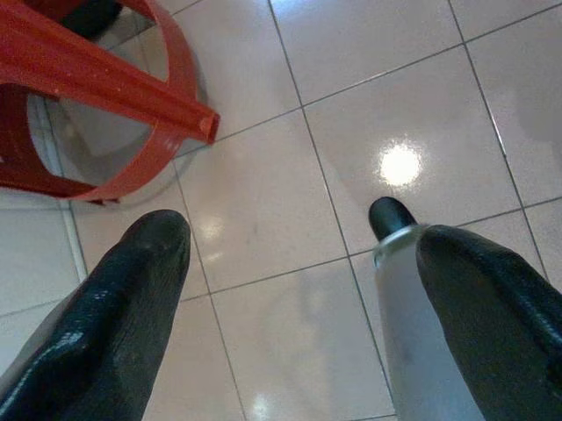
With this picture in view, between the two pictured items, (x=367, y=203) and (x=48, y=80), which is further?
(x=367, y=203)

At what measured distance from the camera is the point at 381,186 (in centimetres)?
63.3

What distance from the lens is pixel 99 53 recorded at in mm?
459

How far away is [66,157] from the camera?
2.784ft

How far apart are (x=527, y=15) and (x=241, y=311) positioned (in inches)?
28.15

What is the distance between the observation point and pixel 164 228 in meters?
0.086

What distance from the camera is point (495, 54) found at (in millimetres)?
581

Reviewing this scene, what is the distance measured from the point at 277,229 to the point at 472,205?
0.342 metres

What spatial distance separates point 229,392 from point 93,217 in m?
0.496

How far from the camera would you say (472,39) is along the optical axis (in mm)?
591

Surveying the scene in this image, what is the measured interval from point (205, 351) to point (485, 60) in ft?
2.448

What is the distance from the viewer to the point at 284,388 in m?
0.694

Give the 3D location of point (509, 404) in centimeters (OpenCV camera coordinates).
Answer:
(4.3, 3.7, 6.8)

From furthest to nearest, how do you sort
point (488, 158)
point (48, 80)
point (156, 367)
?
point (488, 158) > point (48, 80) > point (156, 367)

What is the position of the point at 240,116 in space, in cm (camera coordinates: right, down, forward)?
(-8.5, -18.9, 71.4)

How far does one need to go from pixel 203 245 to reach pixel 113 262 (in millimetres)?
686

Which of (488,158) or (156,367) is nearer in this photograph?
(156,367)

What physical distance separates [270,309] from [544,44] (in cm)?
64.5

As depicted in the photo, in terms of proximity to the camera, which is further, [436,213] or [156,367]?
[436,213]

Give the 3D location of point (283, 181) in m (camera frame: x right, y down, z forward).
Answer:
(0.000, -0.055, 0.686)

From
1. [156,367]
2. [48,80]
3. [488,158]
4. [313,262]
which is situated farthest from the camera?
[313,262]

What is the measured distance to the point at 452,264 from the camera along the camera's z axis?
0.277 ft

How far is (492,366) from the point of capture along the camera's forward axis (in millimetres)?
72
